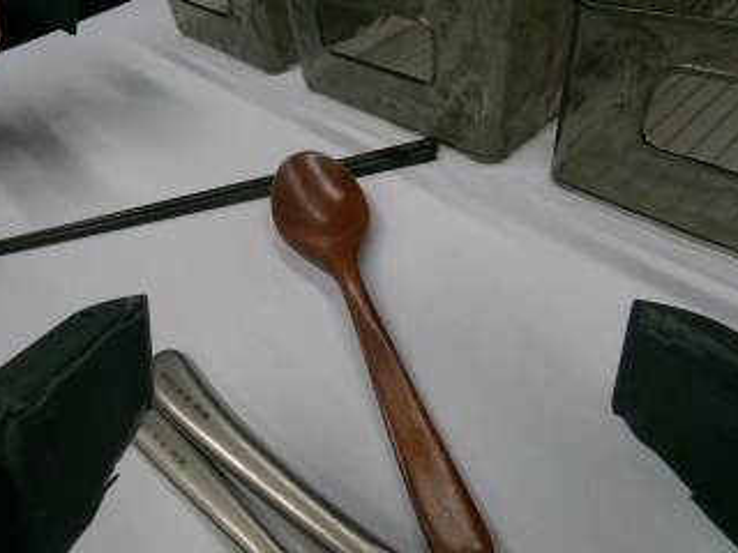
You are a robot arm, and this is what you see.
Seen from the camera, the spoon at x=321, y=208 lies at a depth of 20.6 cm.
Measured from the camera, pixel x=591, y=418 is 15.2 cm away.
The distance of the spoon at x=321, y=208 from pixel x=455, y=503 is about 12.1 cm.
